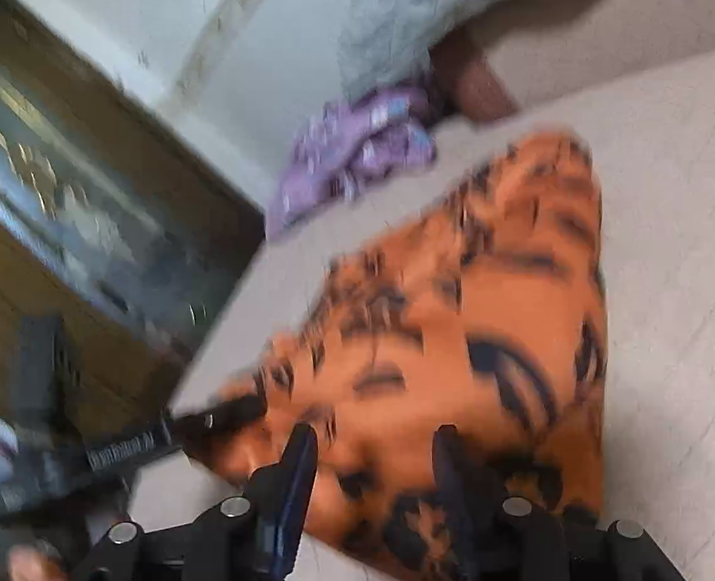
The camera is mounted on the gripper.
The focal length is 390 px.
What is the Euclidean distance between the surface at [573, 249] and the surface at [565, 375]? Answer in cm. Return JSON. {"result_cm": 6.9}
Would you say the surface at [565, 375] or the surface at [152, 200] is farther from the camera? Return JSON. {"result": "surface at [152, 200]"}
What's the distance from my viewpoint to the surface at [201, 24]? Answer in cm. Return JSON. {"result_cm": 86.7}
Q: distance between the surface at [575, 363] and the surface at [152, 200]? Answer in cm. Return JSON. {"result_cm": 122.3}
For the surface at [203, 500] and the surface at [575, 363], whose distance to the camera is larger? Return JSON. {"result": "surface at [203, 500]"}
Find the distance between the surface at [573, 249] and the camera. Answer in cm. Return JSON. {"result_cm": 16.6}
